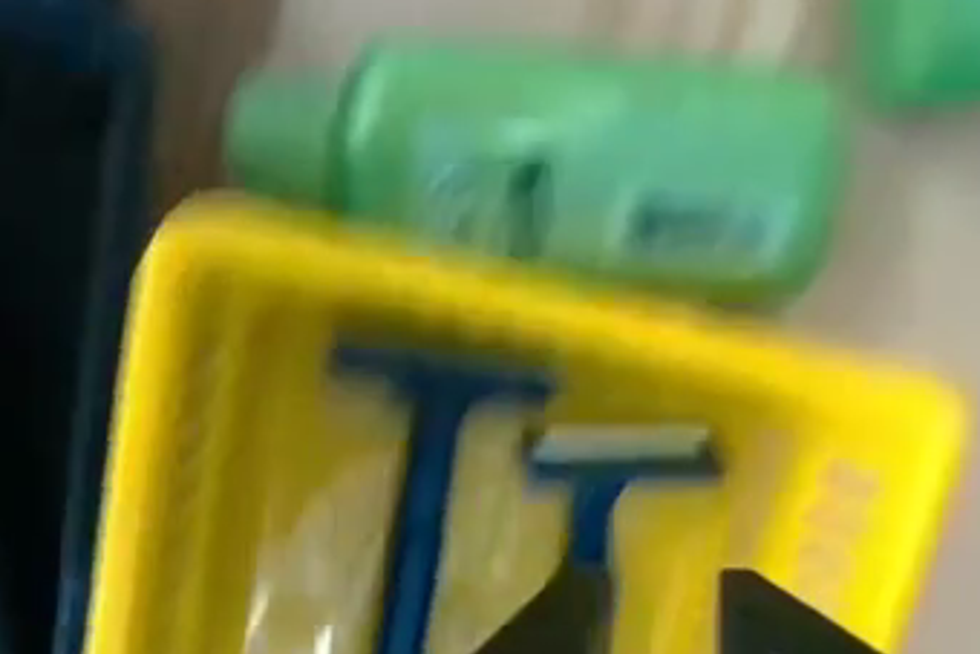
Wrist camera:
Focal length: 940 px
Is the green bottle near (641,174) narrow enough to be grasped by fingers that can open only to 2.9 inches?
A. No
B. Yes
B.
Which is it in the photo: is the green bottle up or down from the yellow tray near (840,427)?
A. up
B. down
A.
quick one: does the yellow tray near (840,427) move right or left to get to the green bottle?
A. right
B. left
B.
